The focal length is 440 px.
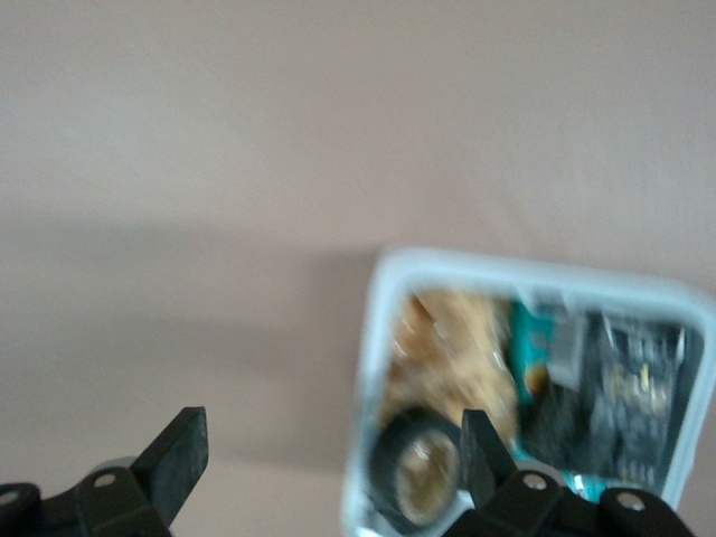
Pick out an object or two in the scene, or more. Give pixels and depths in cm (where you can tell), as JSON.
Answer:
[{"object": "black tape ring", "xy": [383, 464]}, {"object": "wrapper", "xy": [627, 380], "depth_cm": 17.4}]

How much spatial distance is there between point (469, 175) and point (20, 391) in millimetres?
368

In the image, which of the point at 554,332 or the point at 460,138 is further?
the point at 460,138

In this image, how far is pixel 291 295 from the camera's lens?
1.009 ft

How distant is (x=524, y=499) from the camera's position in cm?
9.8

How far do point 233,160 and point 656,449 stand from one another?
0.28 metres

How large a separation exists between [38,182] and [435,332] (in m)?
0.29

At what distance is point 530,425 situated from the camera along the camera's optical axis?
0.20 m

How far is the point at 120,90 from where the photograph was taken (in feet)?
0.95

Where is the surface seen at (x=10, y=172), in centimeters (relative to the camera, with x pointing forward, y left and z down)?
(30.2, 24.6, -7.0)

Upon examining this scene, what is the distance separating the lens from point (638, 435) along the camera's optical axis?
175mm

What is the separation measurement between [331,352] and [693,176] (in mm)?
273

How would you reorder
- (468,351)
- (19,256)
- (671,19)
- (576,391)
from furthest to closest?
(19,256) → (671,19) → (468,351) → (576,391)

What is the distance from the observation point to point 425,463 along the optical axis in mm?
206

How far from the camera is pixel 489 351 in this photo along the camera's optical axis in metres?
0.21

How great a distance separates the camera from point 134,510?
0.09 metres

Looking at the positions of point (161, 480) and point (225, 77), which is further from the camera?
point (225, 77)

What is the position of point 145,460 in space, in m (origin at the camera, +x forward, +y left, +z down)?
(0.117, 0.059, 0.051)
